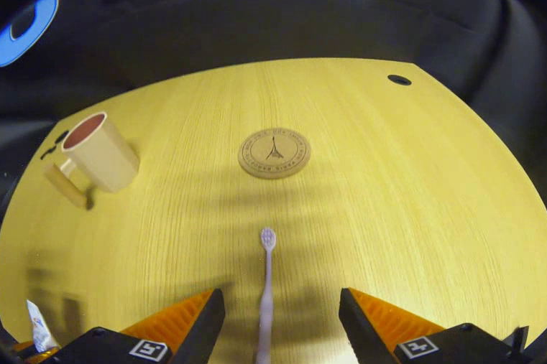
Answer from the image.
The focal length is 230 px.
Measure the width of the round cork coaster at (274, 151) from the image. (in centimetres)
Something like 8.9 centimetres.
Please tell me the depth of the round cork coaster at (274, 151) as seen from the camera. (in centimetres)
Approximately 28.1 centimetres.
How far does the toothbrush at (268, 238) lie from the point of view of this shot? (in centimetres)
I'd say 21.7 centimetres.
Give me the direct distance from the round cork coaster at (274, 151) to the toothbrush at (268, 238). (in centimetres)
The distance is about 12.5 centimetres.
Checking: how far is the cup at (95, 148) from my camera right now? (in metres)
0.209 metres.
